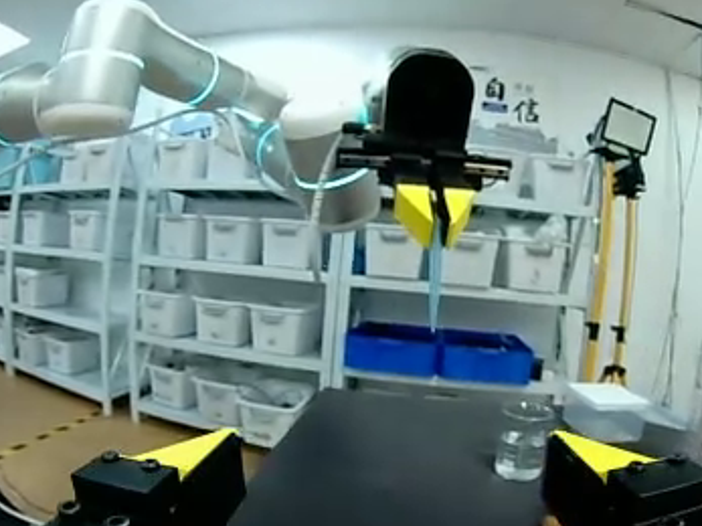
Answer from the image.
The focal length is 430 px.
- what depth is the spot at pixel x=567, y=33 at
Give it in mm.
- 2199 mm
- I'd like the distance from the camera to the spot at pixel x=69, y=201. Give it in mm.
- 2909 mm
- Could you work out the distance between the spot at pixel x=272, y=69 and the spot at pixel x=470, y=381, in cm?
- 229.6 cm
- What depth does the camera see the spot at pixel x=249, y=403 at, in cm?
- 187.1 cm
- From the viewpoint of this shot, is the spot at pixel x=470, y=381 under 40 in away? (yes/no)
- no
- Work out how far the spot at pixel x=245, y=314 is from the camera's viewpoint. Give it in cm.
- 210.1 cm
